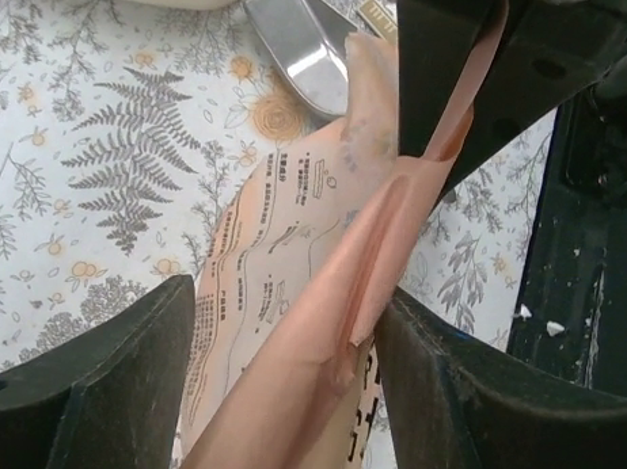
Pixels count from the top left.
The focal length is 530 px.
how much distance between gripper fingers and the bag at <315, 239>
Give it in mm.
134
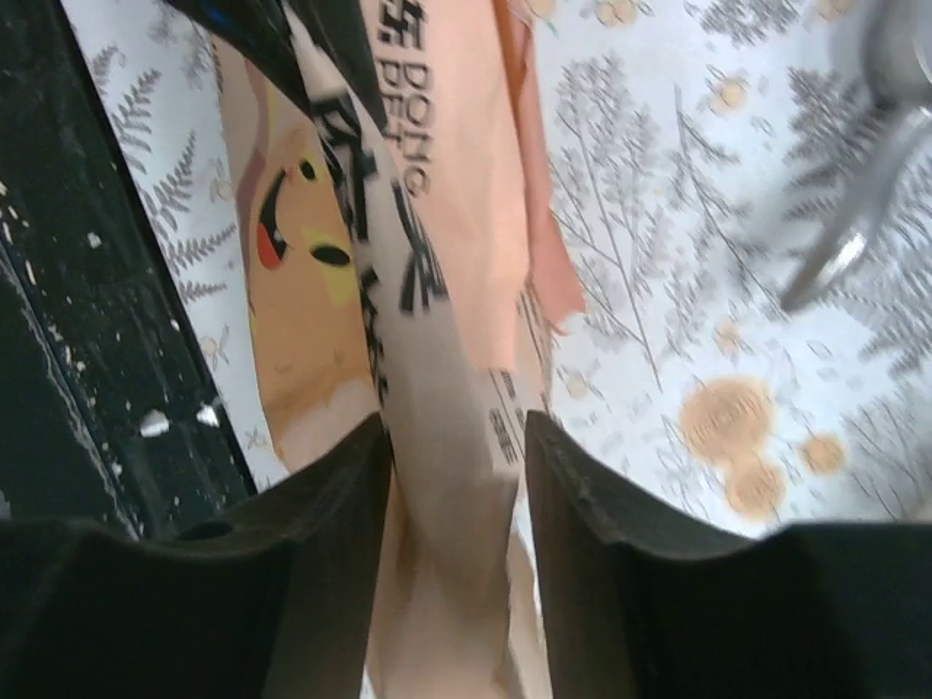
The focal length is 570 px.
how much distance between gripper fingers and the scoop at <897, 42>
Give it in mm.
239
